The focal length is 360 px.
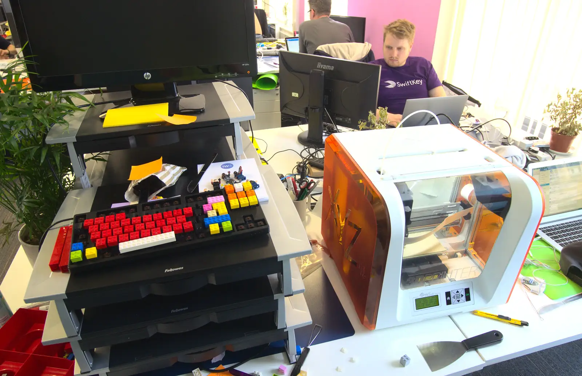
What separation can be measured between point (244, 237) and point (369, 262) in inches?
12.8

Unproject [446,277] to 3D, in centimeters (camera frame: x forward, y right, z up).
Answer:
(99, 43, -25)

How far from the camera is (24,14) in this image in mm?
843

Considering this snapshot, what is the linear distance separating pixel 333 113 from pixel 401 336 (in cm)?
115

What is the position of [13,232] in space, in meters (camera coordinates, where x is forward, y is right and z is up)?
(1.10, -0.85, -0.14)

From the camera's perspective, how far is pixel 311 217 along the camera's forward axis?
1.34 m

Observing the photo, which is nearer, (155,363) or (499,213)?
(155,363)

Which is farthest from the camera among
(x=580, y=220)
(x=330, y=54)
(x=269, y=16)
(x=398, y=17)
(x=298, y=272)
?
(x=269, y=16)

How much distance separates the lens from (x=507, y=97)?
232 centimetres

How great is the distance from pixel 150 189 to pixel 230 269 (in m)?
0.38

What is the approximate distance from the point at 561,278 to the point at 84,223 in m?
1.29

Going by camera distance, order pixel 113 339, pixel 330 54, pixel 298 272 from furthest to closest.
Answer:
pixel 330 54 → pixel 298 272 → pixel 113 339

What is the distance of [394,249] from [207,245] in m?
0.41

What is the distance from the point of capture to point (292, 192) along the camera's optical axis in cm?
128

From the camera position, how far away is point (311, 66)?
1.75 m

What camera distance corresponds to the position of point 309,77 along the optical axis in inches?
68.6

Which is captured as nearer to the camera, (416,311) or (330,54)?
(416,311)

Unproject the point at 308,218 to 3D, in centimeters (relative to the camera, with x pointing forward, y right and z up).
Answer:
(133, 6, -11)

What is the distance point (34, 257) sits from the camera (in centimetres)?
106

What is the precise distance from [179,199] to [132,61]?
423 millimetres

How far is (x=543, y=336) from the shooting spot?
0.92 meters

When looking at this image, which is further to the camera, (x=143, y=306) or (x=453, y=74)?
(x=453, y=74)

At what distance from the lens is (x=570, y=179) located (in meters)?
1.21
